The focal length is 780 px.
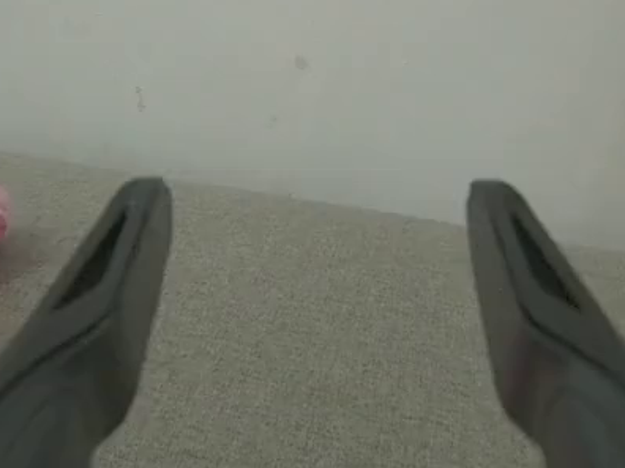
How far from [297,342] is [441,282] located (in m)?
0.086

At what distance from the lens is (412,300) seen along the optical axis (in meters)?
0.371

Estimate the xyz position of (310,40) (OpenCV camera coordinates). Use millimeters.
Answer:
(-2, -135, 531)

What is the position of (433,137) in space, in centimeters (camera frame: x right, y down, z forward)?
(8.6, -6.9, 55.2)

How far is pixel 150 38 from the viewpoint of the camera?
55.8cm

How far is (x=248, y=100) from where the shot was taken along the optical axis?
0.570 m

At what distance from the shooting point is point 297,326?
13.56 inches

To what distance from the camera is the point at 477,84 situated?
1.713 ft

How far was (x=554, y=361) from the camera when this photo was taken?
0.259 ft

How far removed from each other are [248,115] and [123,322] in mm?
499

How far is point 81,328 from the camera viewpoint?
0.279 ft

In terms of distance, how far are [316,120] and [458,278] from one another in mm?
216

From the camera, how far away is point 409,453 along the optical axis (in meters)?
0.289

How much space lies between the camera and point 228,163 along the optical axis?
1.984 feet

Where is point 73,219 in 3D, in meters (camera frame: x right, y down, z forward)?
(-0.125, -0.008, 0.412)
